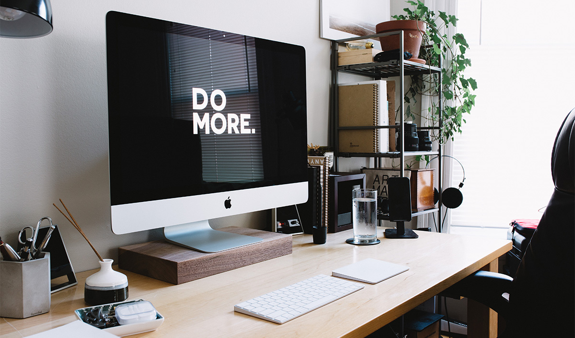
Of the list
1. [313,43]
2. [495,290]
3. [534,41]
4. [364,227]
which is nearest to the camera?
[495,290]

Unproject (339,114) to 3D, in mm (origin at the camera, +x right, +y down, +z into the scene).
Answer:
(257, -268, 2166)

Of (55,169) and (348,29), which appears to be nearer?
(55,169)

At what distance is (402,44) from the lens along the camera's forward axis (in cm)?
196

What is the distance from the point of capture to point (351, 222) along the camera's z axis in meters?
1.87

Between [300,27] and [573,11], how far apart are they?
1.56 metres

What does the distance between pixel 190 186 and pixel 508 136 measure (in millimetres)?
1988

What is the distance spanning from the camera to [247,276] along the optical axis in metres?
1.16

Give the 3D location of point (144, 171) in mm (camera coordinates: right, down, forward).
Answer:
(-353, 7, 1080)

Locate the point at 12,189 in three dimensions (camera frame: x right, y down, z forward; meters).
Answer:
(-0.68, 0.05, 1.07)

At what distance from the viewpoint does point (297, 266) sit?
1.26 metres

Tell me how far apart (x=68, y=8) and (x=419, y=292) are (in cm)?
115

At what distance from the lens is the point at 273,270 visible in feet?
4.00

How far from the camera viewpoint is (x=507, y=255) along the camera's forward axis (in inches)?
89.2

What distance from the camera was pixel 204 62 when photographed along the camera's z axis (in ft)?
4.06

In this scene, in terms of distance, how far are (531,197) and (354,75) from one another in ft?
3.92

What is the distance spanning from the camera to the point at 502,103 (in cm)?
247

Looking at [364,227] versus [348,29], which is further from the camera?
[348,29]

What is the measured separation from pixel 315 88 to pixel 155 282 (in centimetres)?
123

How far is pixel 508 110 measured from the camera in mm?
2461

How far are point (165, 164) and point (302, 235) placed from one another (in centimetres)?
73

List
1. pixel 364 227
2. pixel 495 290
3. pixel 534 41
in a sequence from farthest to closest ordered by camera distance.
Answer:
pixel 534 41 → pixel 364 227 → pixel 495 290
